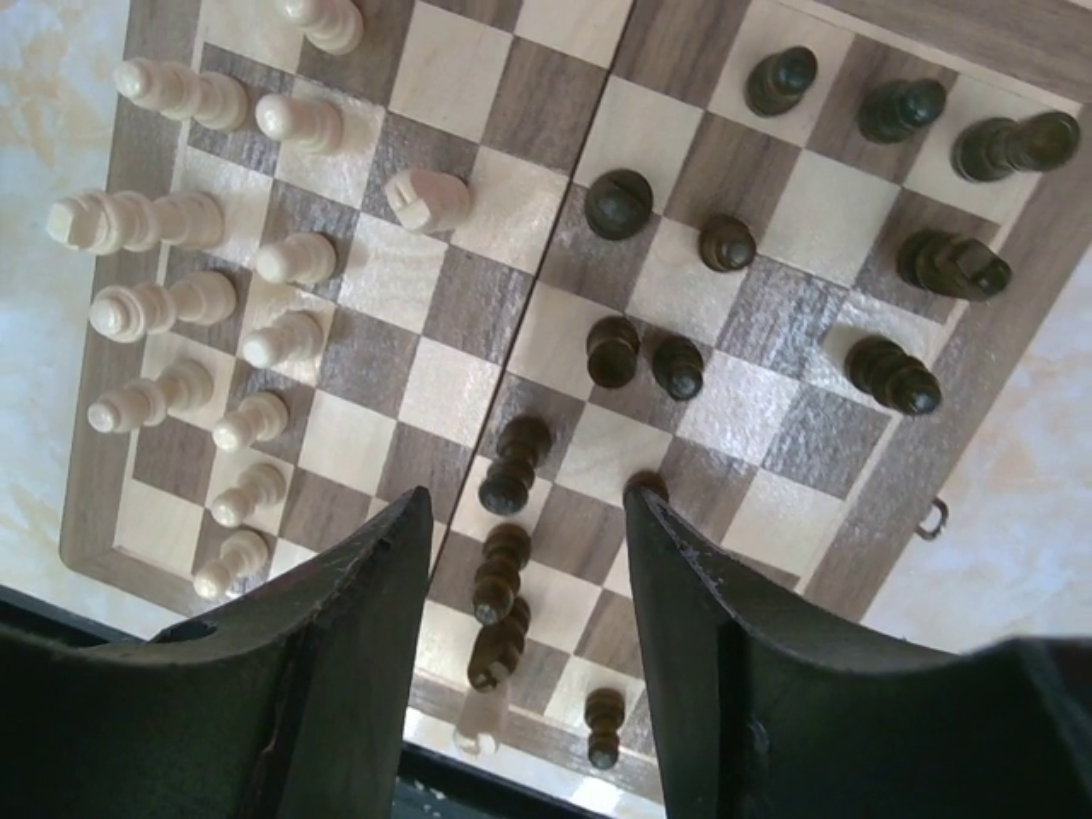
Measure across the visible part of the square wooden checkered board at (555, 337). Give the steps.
True size ≈ 27.4 cm
Edge pixels: (109, 179), (912, 464)
Apparent size = √((912 − 109)² + (464 − 179)²) = 852 px
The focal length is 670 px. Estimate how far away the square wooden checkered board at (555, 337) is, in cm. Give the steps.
Depth = focal length × true size ÷ apparent size = 670 × 27.4 ÷ 852 = 21.5 cm
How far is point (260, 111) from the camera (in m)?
0.176
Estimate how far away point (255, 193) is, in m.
0.210
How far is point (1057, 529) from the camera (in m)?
0.234
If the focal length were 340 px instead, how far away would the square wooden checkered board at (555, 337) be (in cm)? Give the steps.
Depth = focal length × true size ÷ apparent size = 340 × 27.4 ÷ 852 = 10.9 cm
